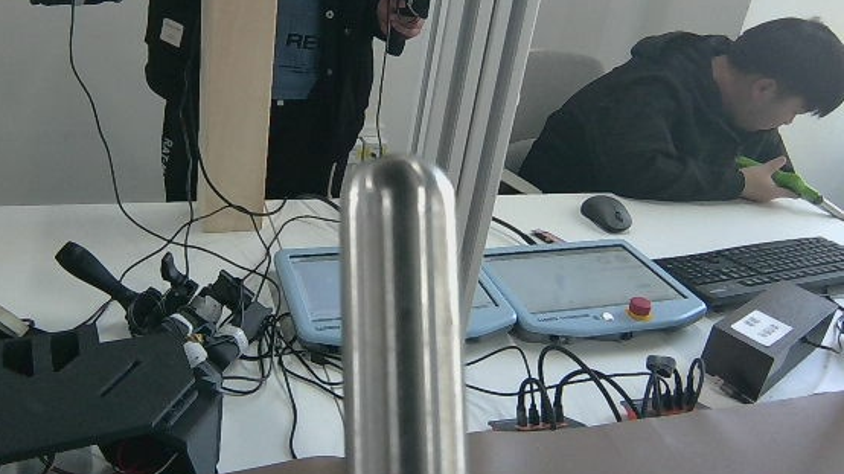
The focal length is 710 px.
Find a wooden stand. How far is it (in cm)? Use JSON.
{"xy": [239, 6], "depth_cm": 99.3}
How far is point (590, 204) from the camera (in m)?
1.340
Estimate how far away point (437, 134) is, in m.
0.453
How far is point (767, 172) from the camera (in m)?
1.512
